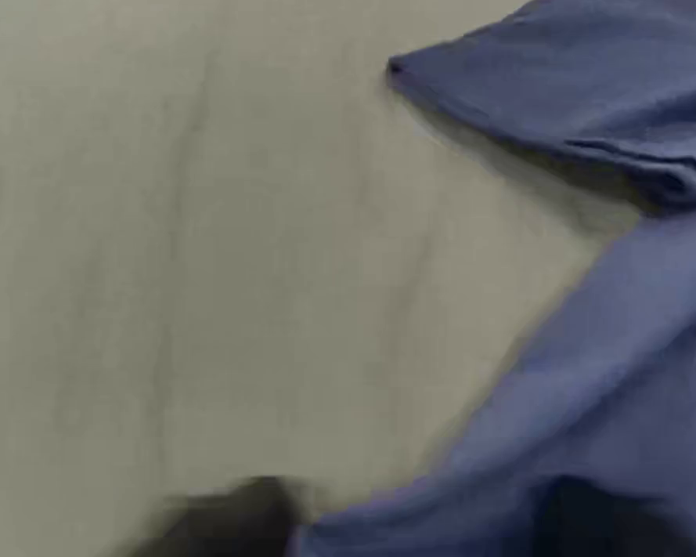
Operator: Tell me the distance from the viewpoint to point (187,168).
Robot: 0.213 m
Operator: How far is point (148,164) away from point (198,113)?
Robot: 0.040 m
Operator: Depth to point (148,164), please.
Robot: 0.225 m
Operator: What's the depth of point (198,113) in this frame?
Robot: 0.235 m
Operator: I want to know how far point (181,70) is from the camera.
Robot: 0.269 m
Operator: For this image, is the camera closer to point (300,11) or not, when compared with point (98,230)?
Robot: No
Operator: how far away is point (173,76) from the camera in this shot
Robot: 0.268 m
